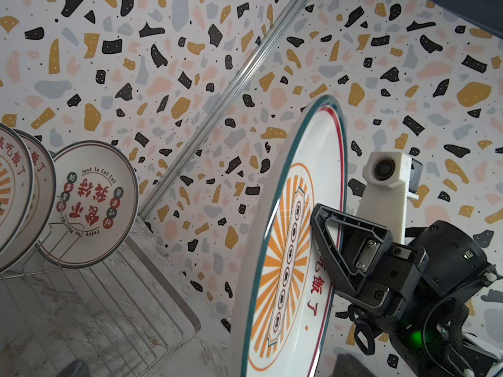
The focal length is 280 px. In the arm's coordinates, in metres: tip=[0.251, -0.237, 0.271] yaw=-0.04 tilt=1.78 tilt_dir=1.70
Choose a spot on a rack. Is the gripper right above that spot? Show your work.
Rack: pixel (97, 298)
Going straight down, the gripper lands: below the image
Gap right in the image: about -0.050 m
Gap up in the image: about 0.349 m
Image right, in the arm's axes = (cos(yaw), sin(yaw)) = (cos(-0.04), sin(-0.04)) = (0.999, -0.040)
Image up, in the arm's axes = (-sin(yaw), cos(yaw)) = (0.040, 0.999)
Move = gap right * image right + gap up * image up = -0.050 * (0.999, -0.040) + 0.349 * (0.040, 0.999) = (-0.036, 0.351) m
New position = tip + move = (0.251, -0.237) + (-0.036, 0.351) = (0.215, 0.114) m
Distance to move = sqrt((-0.036)^2 + 0.351^2) = 0.353 m
Lined up (within 0.02 m)? 0.353 >= 0.02, so no
